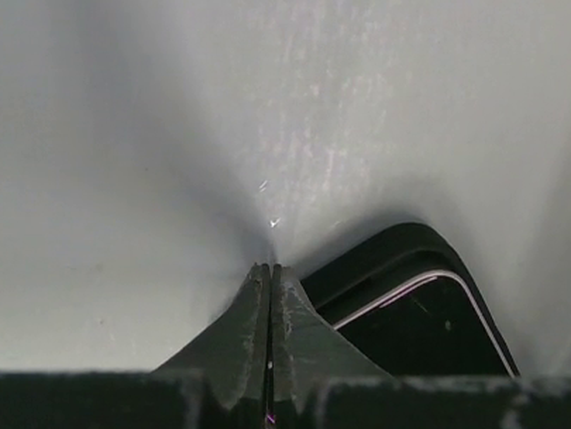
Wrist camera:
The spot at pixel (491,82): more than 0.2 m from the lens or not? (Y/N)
N
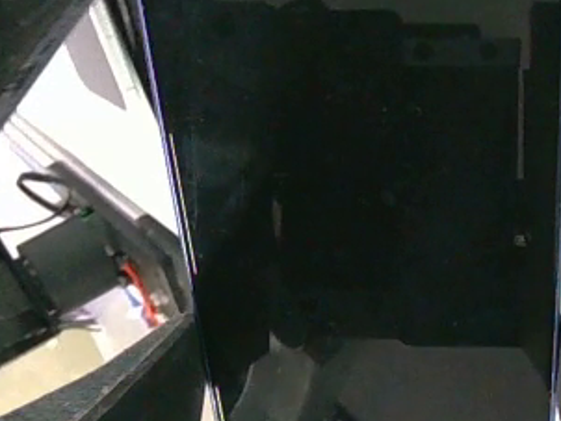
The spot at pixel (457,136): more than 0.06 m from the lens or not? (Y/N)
Y
